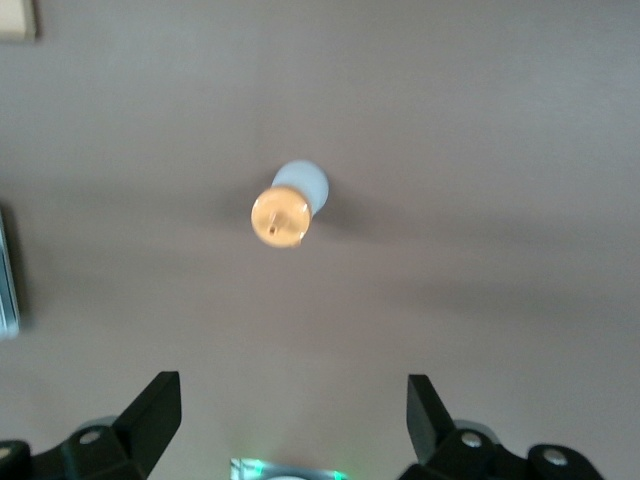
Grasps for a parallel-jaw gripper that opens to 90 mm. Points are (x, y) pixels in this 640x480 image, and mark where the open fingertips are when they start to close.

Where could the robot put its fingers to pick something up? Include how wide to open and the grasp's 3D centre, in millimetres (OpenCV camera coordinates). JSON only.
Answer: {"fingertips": [[250, 188], [316, 236]], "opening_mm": 75, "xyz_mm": [-36, -27, 360]}

